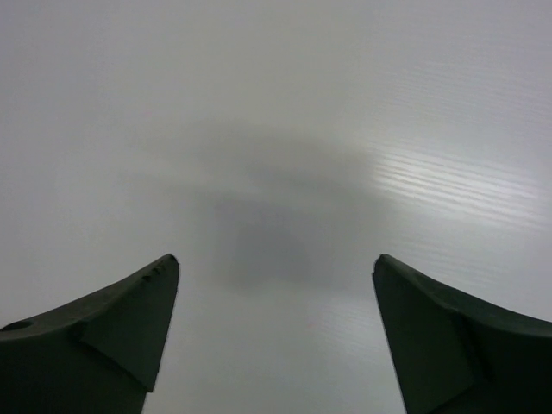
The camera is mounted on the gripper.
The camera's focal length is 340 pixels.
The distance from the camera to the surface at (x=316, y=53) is 26.7 centimeters.
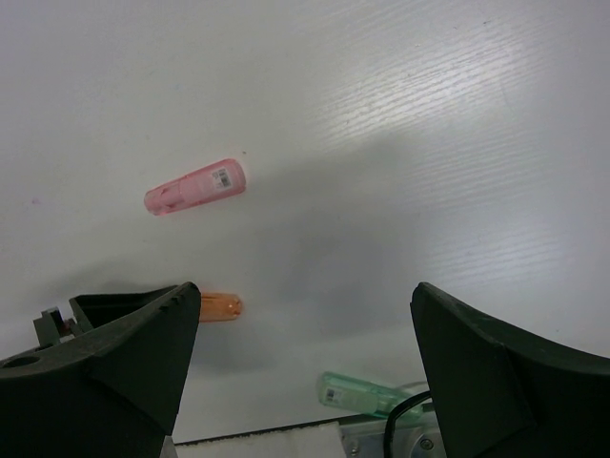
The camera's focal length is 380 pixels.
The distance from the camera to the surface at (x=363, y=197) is 26.7 centimeters.
